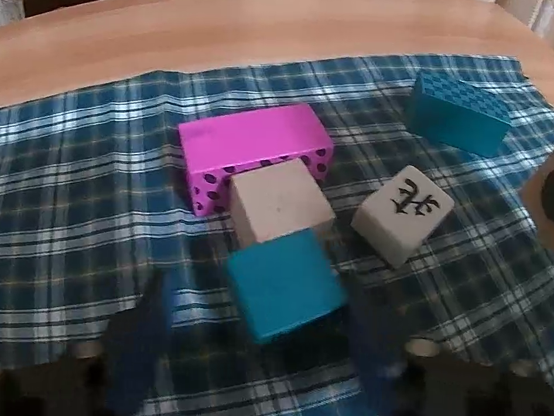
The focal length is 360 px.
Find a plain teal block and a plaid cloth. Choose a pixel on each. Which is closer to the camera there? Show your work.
Plain teal block: pixel (286, 283), depth ≈ 10.4 cm
Plaid cloth: pixel (26, 222), depth ≈ 14.1 cm
Depths: 10.4 < 14.1
Closer: plain teal block
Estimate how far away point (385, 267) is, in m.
0.140
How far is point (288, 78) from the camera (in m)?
0.218
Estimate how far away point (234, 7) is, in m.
0.289
